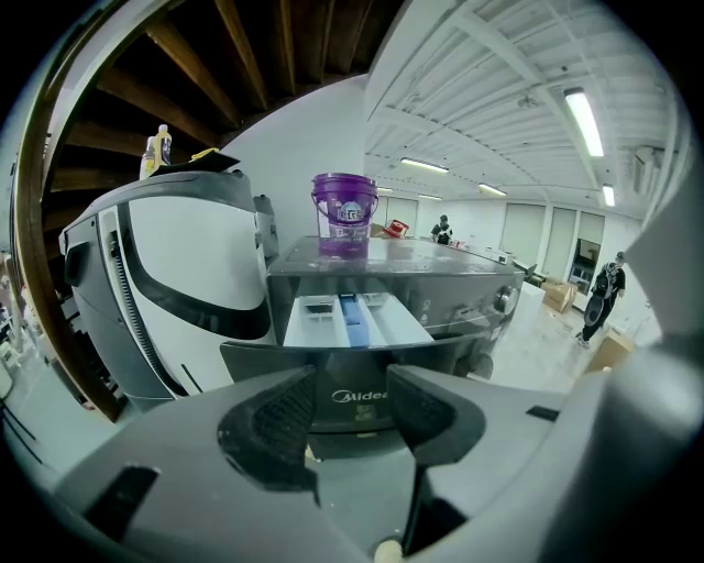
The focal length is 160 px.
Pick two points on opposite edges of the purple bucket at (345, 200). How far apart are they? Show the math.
Physical size: about 13.0 cm
Edges: (318, 215), (371, 215)
Apparent size = 371 - 318 = 53 px
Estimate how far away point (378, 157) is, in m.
3.498
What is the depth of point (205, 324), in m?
0.334
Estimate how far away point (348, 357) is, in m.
0.098
